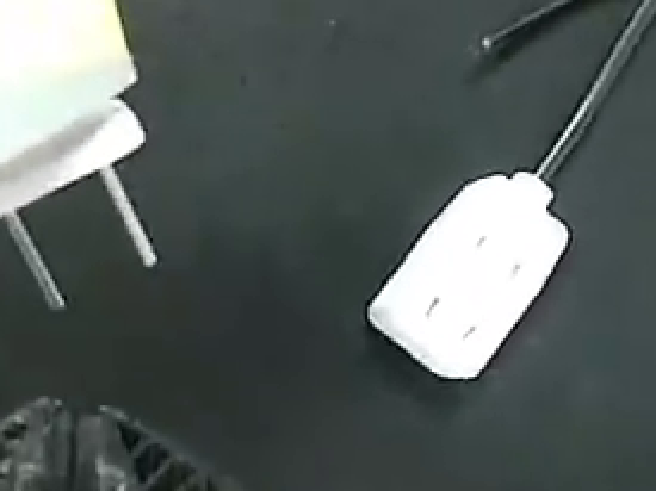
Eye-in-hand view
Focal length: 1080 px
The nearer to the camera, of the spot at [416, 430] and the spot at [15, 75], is the spot at [15, 75].
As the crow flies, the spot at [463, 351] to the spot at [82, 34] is 19.7 cm.
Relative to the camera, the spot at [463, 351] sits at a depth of 29.1 cm.
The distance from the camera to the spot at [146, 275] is 28.9 cm.
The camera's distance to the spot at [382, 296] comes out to 28.8 cm.
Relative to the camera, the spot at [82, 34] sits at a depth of 11.1 cm.
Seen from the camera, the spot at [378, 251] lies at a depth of 30.5 cm.
